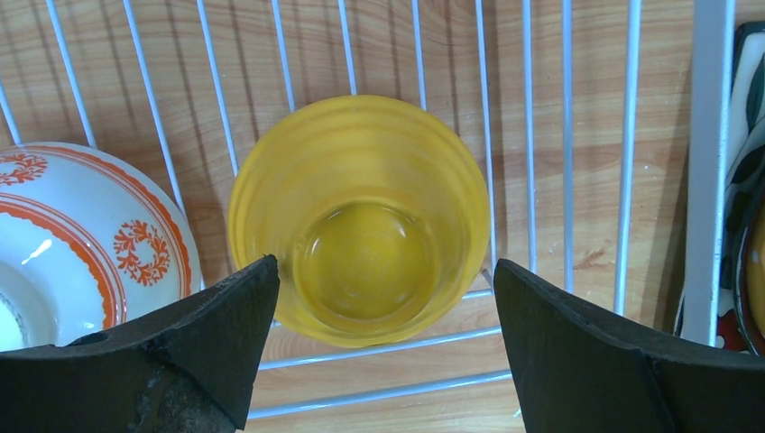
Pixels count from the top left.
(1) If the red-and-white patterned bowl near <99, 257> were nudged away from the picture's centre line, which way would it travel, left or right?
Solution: left
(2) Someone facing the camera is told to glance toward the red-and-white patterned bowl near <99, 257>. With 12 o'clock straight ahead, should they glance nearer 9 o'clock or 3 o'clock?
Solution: 3 o'clock
